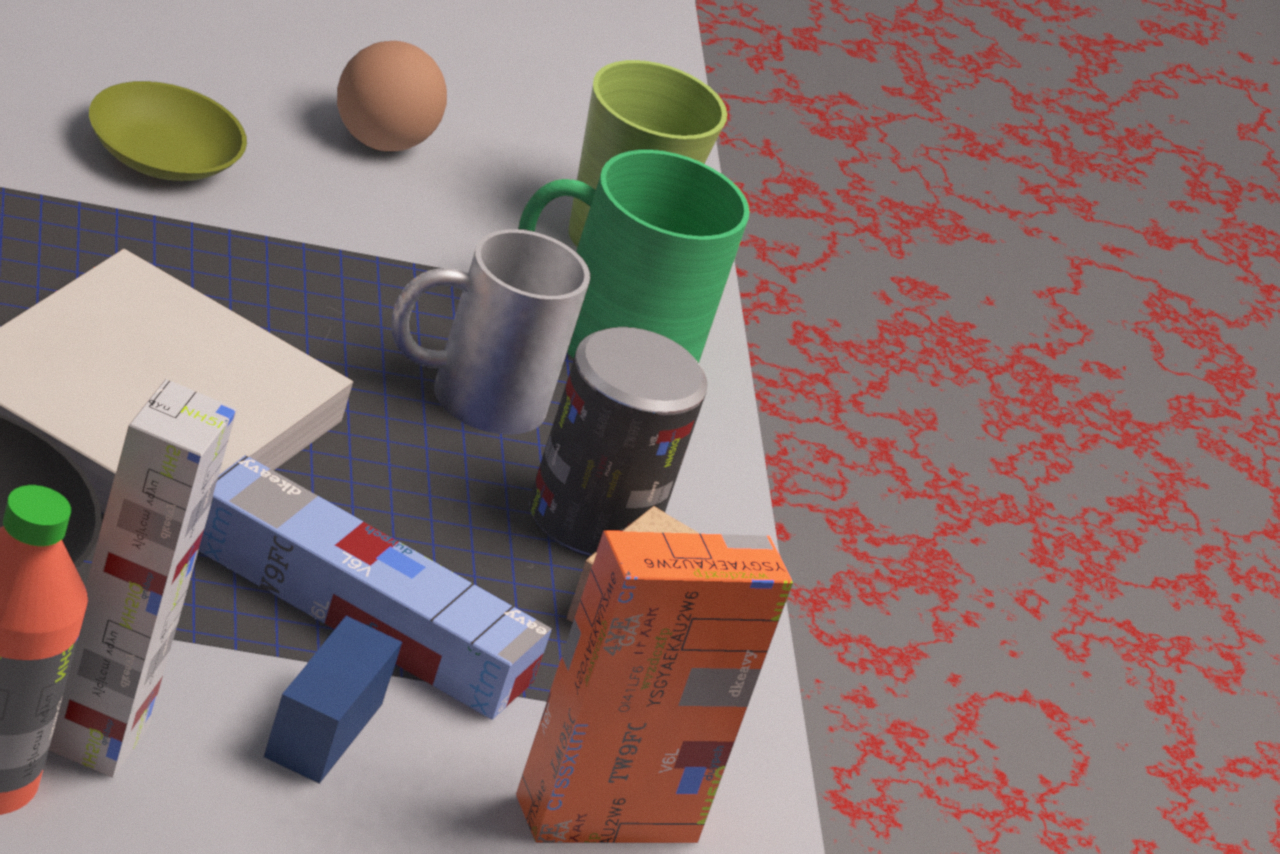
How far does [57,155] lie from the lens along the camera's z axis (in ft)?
9.506

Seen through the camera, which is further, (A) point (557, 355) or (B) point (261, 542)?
(A) point (557, 355)

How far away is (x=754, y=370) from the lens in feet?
14.161

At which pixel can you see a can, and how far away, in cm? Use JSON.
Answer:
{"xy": [616, 436], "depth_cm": 266.8}

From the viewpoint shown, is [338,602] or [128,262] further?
[128,262]

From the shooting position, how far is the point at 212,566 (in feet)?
8.595

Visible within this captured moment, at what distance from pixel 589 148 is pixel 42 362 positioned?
0.411 m

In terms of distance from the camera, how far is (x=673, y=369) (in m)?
2.688

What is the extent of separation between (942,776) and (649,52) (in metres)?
0.931

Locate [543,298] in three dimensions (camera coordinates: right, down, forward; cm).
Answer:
(-5.3, -7.1, 273.7)

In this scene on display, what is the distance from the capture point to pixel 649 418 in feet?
8.729

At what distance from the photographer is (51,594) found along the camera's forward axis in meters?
2.349

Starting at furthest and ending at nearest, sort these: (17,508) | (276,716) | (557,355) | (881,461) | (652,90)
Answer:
(881,461) → (652,90) → (557,355) → (276,716) → (17,508)

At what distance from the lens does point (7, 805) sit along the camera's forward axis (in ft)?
7.917

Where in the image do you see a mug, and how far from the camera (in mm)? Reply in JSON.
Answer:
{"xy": [501, 329], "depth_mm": 2750}

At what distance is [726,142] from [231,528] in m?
2.053

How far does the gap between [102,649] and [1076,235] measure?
7.703 feet

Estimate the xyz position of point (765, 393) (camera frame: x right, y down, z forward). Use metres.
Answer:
(0.109, -0.029, 4.292)

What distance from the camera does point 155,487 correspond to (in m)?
2.363
